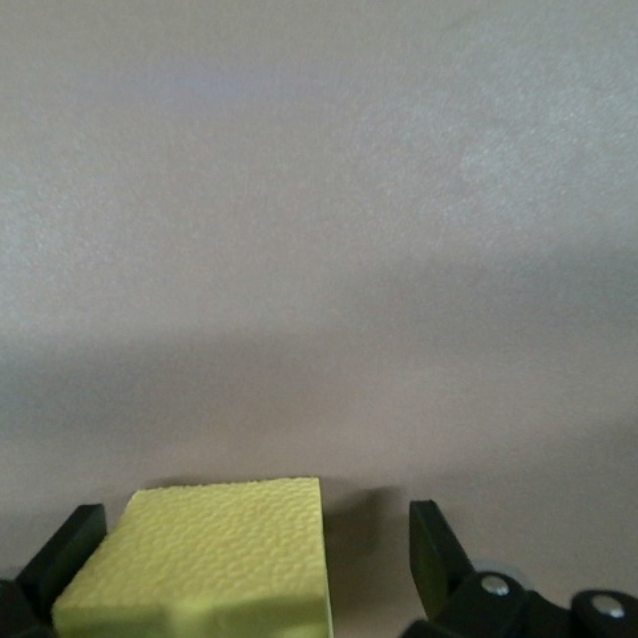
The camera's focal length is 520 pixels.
**Question:** Are my fingertips within 10 centimetres of the grainy yellow cube @ (206, 557)?
1: No
2: Yes
**Answer:** 2

